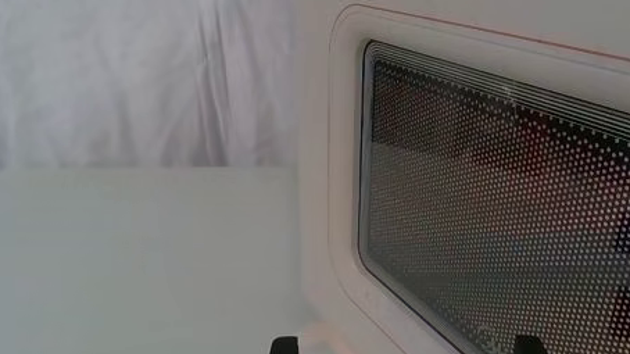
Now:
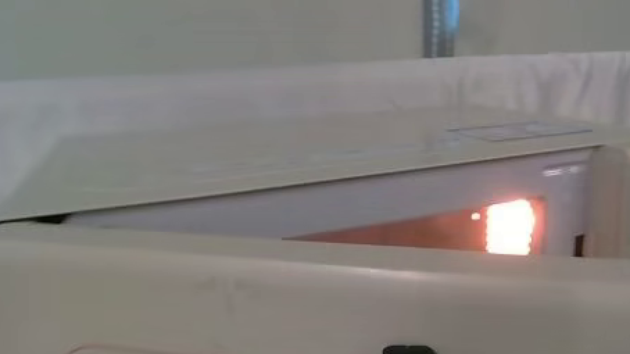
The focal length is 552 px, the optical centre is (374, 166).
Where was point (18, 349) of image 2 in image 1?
[337, 1]
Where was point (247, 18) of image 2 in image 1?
out of view
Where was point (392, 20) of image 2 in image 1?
out of view
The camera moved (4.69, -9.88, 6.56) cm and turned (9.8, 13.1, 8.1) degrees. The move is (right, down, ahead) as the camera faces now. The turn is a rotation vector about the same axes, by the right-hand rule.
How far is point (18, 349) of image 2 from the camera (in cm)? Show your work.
Same point in image 1: (337, 1)
Lens distortion: small
With the camera's turn undone = (337, 1) rotated by (-9.8, -13.1, -8.1) degrees = (193, 111)
Disparity in y = 111 - 349 = -238 px
Pixels from centre = 111 - 166 = -55 px
Depth = (focal length * move down - pixels from centre * move ahead) / disparity = (552 * (-9.88) - (-55) * 6.56) / (-238) = (-5453.76 - (-360.8)) / (-238) = -5092.96 / (-238) = 21.4 cm
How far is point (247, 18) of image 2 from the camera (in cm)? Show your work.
Same point in image 1: out of view, so can't triangulate
Depth ≈ 81.3 cm
